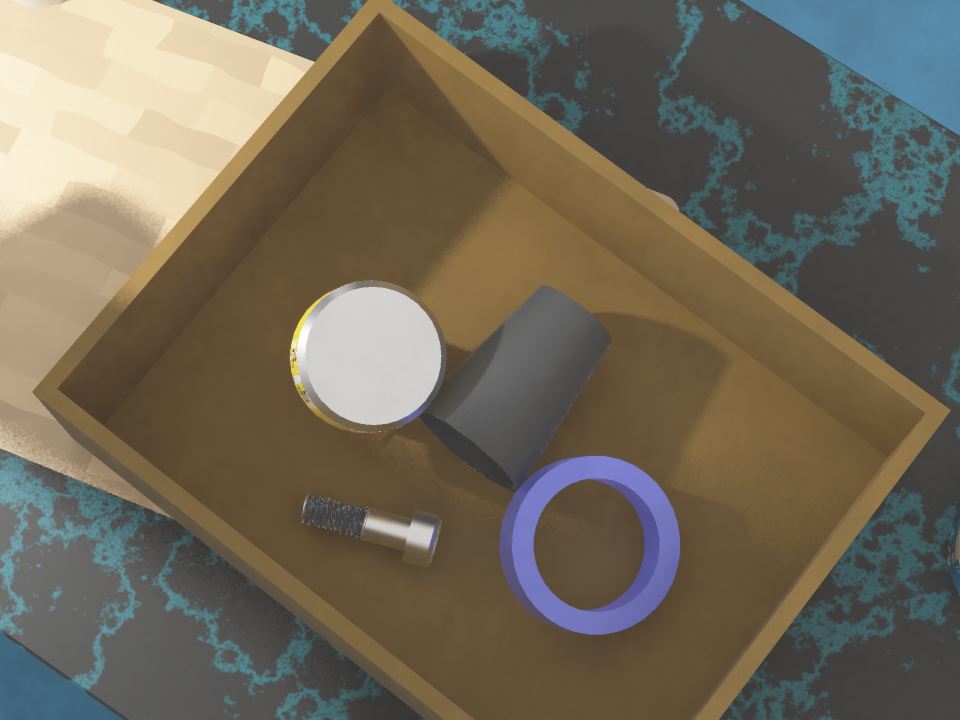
Q: Distance of the bolt at column 376, row 526 relative to the can at column 368, row 357? No need to be exact. Answer in a sentence.
A: The direct distance between the can at column 368, row 357 and the bolt at column 376, row 526 works out to 0.1 metres.
Q: depth of the spot at column 377, row 23
No need to be exact. Answer in a sentence.
A: Looking through the camera, the spot at column 377, row 23 is about 1.2 metres away.
Q: Tell me the distance from the viewpoint to the cup at column 518, row 387. No need to be exact. Answer in a sentence.
A: The z-distance from the camera to the cup at column 518, row 387 is 1.2 metres.
Q: What depth does the camera see the spot at column 272, row 217 at? No need to be exact. Answer in a sentence.
A: The range from the camera to the spot at column 272, row 217 is 1.3 metres.
